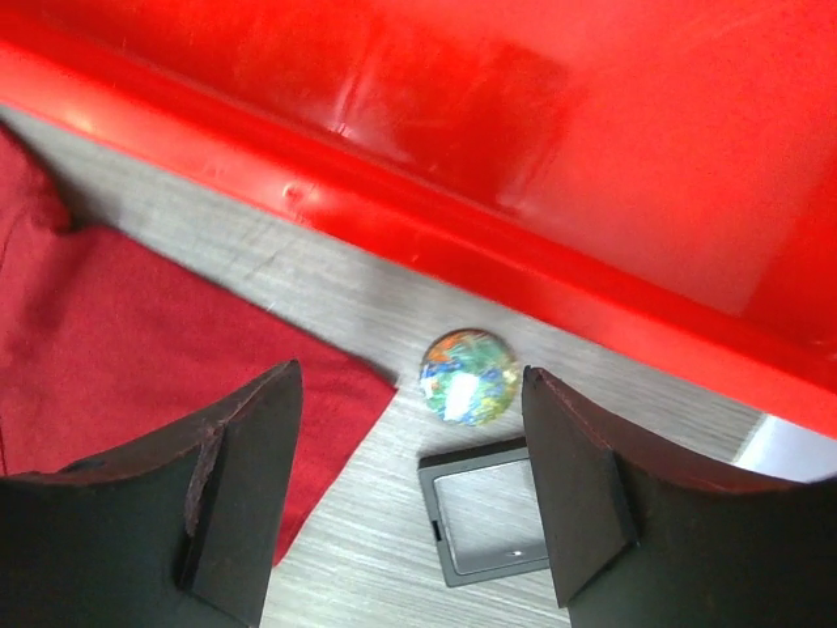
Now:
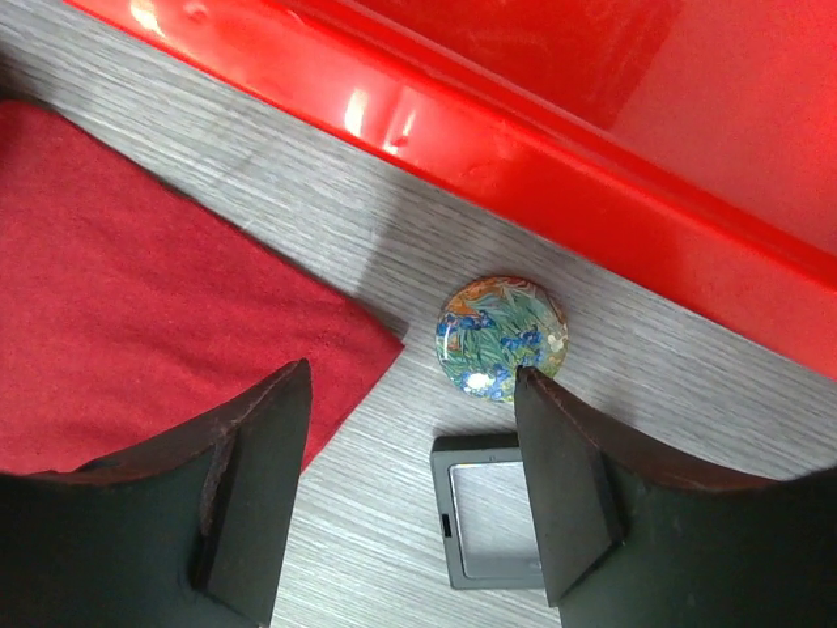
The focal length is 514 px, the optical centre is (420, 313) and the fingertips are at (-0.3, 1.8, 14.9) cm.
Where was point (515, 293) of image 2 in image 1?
[477, 342]
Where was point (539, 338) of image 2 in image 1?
[497, 374]
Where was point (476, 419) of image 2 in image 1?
[455, 442]
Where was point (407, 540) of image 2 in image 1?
[407, 555]
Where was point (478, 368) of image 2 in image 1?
[454, 401]
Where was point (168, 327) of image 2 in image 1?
[204, 391]
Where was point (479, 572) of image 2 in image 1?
[468, 568]
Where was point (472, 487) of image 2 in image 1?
[456, 500]
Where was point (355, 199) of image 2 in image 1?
[354, 283]
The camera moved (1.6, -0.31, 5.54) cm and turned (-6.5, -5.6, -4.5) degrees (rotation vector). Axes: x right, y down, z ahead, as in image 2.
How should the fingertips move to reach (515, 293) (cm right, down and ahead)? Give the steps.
Match in image 1: (477, 342)
Lens distortion: small
Corrected for the turn = (477, 342) rotated by (6.5, 5.6, 4.5) degrees = (528, 290)
Disparity in x = 528 − 515 = 13 px
Pixels from centre = 528 − 420 = 108 px
Depth = (focal length × move right − pixels from centre × move ahead) / disparity = (514 × 1.6 − 108 × 5.54) / 13 = (822.4 − 598.32) / 13 = 224.08 / 13 = 17.2 cm
Right of the camera = (x − centre x) × depth / focal length = (515 − 420) × 17.2 / 514 = 3.2 cm
Down from the camera = (y − centre y) × depth / focal length = (293 − 313) × 17.2 / 514 = -0.7 cm
Offset = (right, down, depth) − fingertips = (3.2, -0.7, 17.2) − (-0.3, 1.8, 14.9) = (3.5, -2.5, 2.3) cm
Between the fingers? no
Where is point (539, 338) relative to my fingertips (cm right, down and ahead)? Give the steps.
Match in image 1: (497, 374)
Lens distortion: small
Corrected for the turn = (497, 374) rotated by (6.5, 5.6, 4.5) degrees = (546, 324)
Disparity in y = 324 − 338 = -14 px
Pixels from centre = 324 − 313 = 11 px
Depth = (focal length × move down − pixels from centre × move ahead) / disparity = (514 × (-0.31) − 11 × 5.54) / (-14) = (-159.34 − 60.94) / (-14) = -220.28 / (-14) = 15.7 cm
Right of the camera = (x − centre x) × depth / focal length = (539 − 420) × 15.7 / 514 = 3.6 cm
Down from the camera = (y − centre y) × depth / focal length = (338 − 313) × 15.7 / 514 = 0.8 cm
Offset = (right, down, depth) − fingertips = (3.6, 0.8, 15.7) − (-0.3, 1.8, 14.9) = (3.9, -1.0, 0.8) cm
Between the fingers? maybe
